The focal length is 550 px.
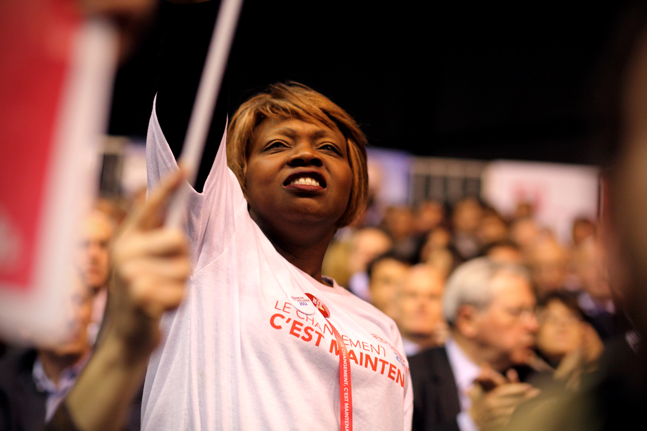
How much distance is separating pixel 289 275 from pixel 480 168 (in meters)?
7.20

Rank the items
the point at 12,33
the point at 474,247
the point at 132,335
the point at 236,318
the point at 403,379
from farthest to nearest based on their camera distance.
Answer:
the point at 474,247 → the point at 403,379 → the point at 236,318 → the point at 132,335 → the point at 12,33

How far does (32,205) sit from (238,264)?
76cm

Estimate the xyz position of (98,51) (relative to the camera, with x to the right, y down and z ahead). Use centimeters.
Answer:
(-17, -12, 41)

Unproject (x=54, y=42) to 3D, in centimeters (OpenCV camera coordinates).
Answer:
(-20, -13, 42)

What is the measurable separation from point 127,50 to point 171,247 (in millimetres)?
186

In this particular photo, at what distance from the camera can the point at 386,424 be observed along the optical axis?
3.96 feet

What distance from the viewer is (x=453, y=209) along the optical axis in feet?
18.8

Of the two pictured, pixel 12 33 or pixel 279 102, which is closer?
pixel 12 33

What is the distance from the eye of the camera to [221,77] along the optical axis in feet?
3.18

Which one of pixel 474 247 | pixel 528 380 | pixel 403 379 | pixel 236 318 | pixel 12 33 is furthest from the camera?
pixel 474 247

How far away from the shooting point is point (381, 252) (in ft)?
11.6

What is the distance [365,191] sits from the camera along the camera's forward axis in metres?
1.63

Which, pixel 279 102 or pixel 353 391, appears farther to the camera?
pixel 279 102

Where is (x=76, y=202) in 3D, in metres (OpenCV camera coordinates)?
(-0.18, -0.01, 0.41)

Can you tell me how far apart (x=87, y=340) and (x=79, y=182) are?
1852 mm

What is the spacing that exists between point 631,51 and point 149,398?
1003 mm

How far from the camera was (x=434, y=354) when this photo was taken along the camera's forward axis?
2.30 m

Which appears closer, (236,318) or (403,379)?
(236,318)

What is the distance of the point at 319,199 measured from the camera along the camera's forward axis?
52.4 inches

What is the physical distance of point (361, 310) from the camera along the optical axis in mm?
1392

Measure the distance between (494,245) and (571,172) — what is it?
4315mm

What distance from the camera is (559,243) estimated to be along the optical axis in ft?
15.8
